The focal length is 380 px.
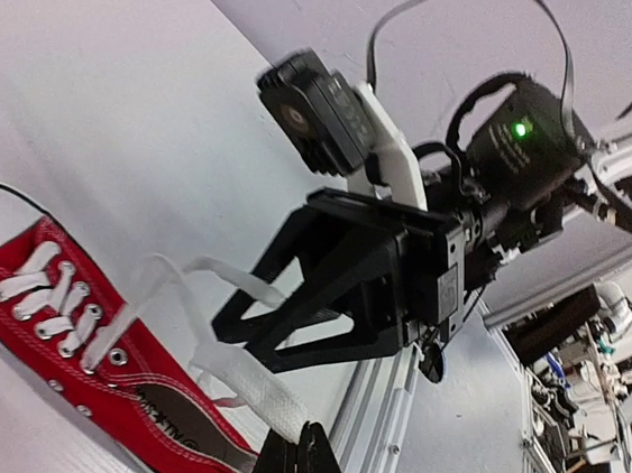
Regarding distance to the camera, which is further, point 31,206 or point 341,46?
point 341,46

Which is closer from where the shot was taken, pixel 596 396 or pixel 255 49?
pixel 255 49

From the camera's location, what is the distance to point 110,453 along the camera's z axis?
191 millimetres

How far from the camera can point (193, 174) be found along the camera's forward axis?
1.220 feet

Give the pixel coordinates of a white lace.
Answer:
(240, 386)

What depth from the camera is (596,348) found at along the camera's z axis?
2349 mm

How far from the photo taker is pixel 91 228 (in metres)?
0.261

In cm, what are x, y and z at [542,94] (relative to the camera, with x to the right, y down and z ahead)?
(12.1, -7.5, 16.9)

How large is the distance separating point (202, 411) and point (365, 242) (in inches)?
5.53

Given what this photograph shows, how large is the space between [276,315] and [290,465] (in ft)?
0.278

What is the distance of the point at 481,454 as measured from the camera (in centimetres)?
49.9

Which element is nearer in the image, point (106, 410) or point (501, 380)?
point (106, 410)

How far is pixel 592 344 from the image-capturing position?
7.618ft

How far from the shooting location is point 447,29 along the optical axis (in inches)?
21.86

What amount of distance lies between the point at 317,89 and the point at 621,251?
775 millimetres

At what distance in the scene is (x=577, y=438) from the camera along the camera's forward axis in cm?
223.9

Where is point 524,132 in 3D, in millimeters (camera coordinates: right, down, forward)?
(105, -52, 168)

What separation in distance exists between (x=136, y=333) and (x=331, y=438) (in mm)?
224
